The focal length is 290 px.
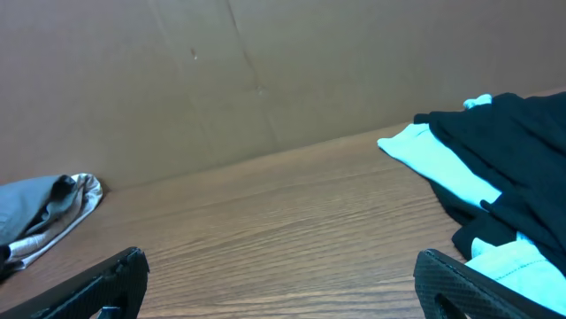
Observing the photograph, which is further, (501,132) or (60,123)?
(60,123)

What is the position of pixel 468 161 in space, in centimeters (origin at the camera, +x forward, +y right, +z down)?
(39.8, 26.3, 0.5)

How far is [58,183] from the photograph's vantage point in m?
0.592

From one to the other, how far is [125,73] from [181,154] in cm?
20.9

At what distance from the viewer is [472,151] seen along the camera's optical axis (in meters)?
0.411

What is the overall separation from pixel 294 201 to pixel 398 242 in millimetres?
177

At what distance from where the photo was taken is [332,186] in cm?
46.6

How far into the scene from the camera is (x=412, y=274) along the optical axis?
285mm

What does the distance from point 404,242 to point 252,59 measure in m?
0.435

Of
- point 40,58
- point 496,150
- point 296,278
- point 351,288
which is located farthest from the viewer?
point 40,58

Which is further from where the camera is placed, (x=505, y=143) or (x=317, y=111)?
(x=317, y=111)

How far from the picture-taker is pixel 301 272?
329 mm

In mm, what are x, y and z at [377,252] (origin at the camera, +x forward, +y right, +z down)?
(323, 109, 106)

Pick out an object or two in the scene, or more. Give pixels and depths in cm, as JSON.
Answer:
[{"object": "brown wall", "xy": [177, 72], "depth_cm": 59.2}]

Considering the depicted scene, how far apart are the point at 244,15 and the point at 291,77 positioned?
0.481ft

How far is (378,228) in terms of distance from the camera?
1.161 ft

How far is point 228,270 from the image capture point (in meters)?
0.366

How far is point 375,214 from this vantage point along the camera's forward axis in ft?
1.237
